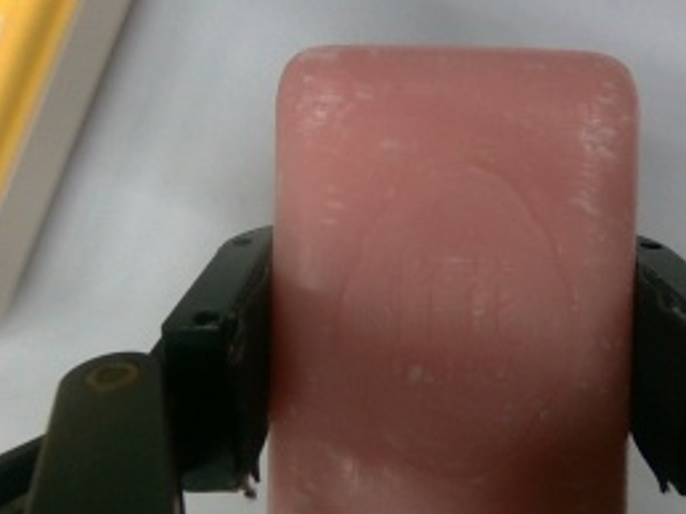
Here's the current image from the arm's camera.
depth of the pink soap bar seen at (454, 295) (cm) = 6.6
nearer to lens (pixel (17, 337) / pixel (478, 234)) = pixel (478, 234)
depth at pixel (621, 162) (cm) = 6.5
camera-nearest of pixel (133, 86) and pixel (501, 443) = pixel (501, 443)
farthest of pixel (59, 237) and pixel (441, 449) = pixel (59, 237)
